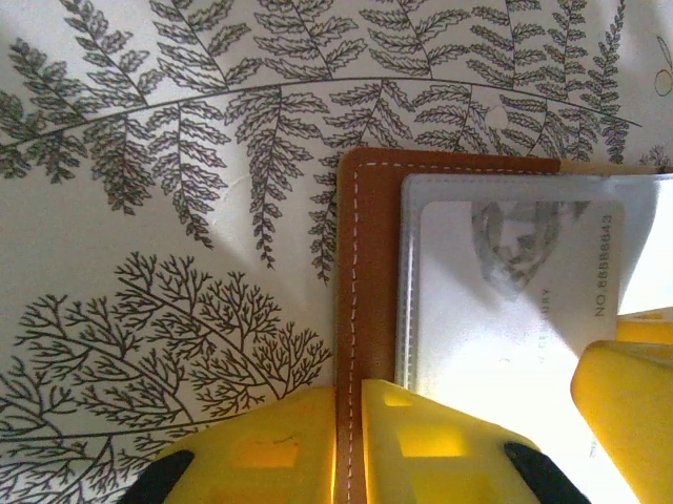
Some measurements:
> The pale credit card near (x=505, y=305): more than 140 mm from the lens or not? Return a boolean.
False
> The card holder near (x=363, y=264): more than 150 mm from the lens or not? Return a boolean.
False
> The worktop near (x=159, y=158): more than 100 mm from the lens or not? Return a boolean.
False
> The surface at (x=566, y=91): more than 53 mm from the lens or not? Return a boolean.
True
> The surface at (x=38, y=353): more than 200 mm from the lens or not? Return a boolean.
False
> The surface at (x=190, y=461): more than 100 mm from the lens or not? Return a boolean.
False
